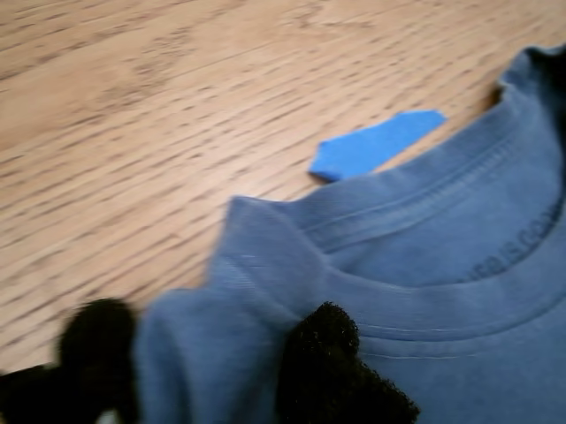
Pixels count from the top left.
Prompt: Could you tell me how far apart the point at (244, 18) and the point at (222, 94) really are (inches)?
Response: Just about 1.7 in.

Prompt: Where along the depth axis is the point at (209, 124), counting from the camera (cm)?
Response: Estimated at 11.7 cm.

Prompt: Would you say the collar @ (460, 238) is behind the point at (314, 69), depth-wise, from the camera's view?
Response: No.

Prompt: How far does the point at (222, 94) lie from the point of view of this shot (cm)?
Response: Maybe 12.3 cm.

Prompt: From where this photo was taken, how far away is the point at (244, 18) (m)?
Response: That's 0.139 m.

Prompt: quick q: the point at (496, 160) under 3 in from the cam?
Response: No.

